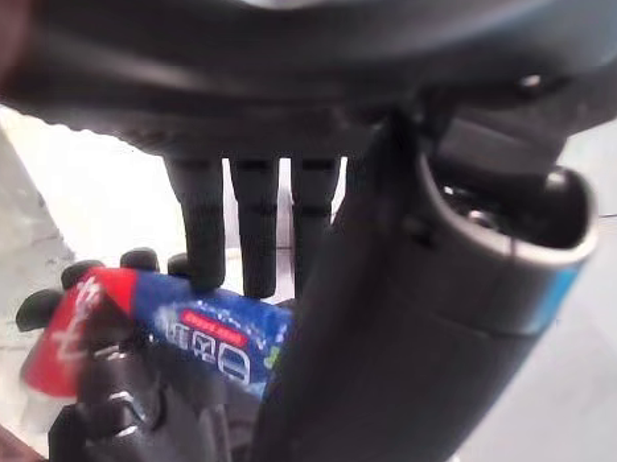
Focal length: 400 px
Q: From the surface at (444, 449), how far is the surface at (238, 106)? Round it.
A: 7 centimetres.
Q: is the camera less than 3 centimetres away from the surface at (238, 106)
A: No.
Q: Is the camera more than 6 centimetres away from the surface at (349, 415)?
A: Yes.
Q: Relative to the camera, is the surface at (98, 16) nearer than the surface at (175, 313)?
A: Yes.
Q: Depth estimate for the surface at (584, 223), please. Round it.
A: 6 centimetres.
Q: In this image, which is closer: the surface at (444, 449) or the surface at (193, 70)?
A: The surface at (193, 70).
